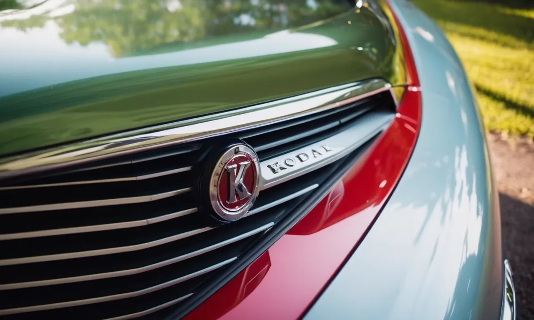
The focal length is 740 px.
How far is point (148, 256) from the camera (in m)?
0.66
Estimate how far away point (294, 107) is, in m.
0.74
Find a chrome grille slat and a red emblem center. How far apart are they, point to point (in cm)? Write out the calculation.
Chrome grille slat: pixel (281, 200), depth ≈ 73.1 cm
Red emblem center: pixel (236, 182), depth ≈ 67.1 cm
Gap in the image plane ≈ 4.7 cm
Depth gap = 73.1 - 67.1 = 6.0 cm
Straight-line distance = √(gap in the image plane² + depth gap²) = √(4.7² + 6.0²) = 7.6 cm
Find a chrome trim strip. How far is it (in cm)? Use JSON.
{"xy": [322, 153], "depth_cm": 77.5}
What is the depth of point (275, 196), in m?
0.73
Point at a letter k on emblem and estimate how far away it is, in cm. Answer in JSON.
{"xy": [238, 181], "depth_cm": 67.1}
